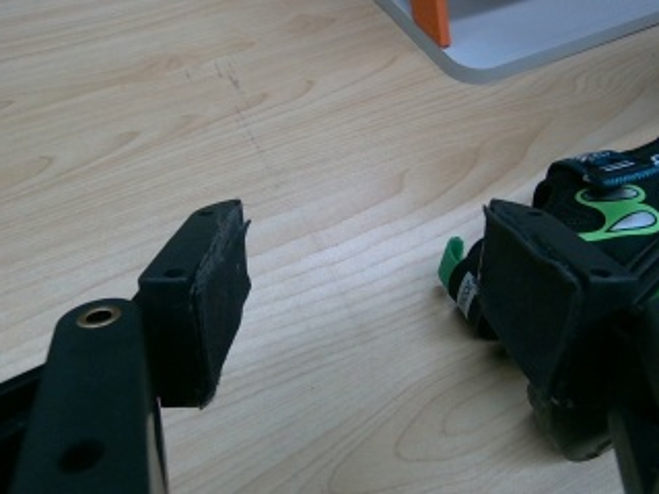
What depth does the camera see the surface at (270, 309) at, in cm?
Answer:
21.1 cm.
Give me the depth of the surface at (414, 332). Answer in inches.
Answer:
8.1 in.
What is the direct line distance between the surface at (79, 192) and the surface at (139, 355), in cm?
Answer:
21.9 cm.
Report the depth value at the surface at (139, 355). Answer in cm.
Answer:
6.5 cm.
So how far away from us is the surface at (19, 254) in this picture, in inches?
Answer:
8.9 in.
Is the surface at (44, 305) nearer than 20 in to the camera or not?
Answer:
Yep.
